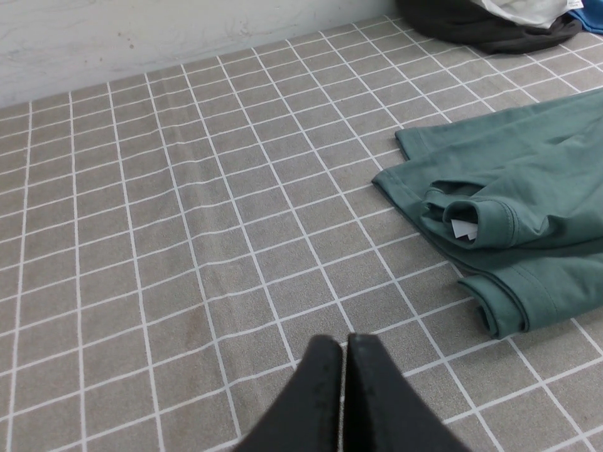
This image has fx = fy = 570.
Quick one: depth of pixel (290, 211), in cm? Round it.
51 cm.

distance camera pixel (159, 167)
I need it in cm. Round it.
59 cm.

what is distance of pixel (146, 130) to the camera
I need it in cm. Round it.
65 cm.

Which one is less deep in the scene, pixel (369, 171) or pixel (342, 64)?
Pixel (369, 171).

